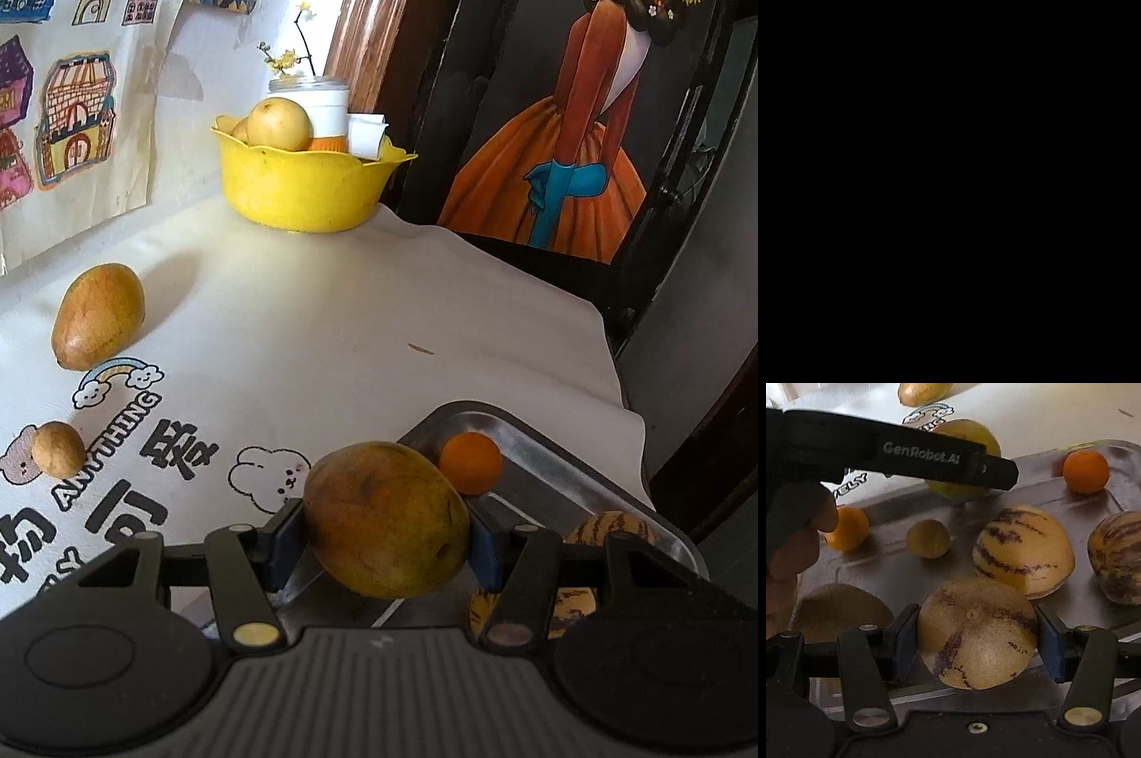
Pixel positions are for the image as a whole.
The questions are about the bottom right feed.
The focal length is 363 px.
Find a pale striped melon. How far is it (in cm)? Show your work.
Pixel: (977, 633)
Opposite edges: (920, 633), (1036, 633)
Apparent size = 1036 - 920 = 116 px
Actual size: about 3.9 cm
Depth = focal length * actual size / apparent size = 363 * 3.9 / 116 = 12.2 cm
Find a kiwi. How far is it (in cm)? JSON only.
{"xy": [841, 614], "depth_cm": 17.4}
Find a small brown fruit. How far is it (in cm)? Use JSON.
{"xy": [928, 539], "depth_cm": 23.5}
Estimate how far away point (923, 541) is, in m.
0.235
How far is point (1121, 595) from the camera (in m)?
0.170
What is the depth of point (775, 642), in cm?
8.0
